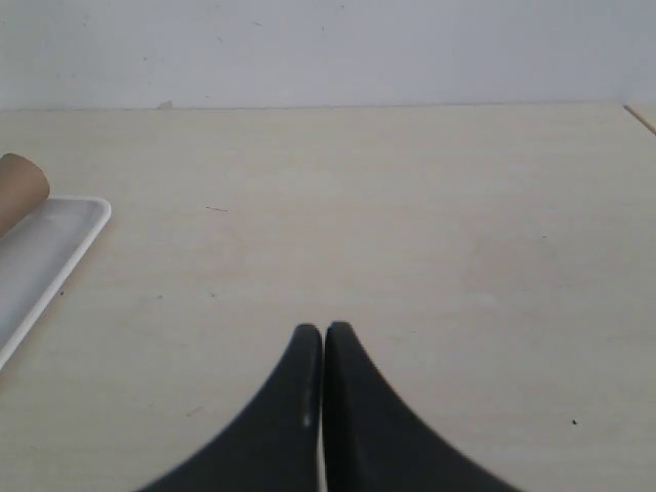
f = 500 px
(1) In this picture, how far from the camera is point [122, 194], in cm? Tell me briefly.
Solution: From the viewpoint of this photo, point [122, 194] is 51.1 cm away.
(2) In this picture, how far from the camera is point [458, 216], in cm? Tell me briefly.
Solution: From the viewpoint of this photo, point [458, 216] is 46.4 cm away.
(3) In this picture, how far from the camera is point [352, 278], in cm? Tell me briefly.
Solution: From the viewpoint of this photo, point [352, 278] is 39.9 cm away.
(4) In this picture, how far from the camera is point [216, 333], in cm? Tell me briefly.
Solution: From the viewpoint of this photo, point [216, 333] is 35.6 cm away.
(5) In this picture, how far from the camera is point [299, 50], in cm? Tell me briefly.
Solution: From the viewpoint of this photo, point [299, 50] is 63.4 cm away.
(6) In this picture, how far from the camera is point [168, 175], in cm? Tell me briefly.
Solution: From the viewpoint of this photo, point [168, 175] is 54.0 cm away.
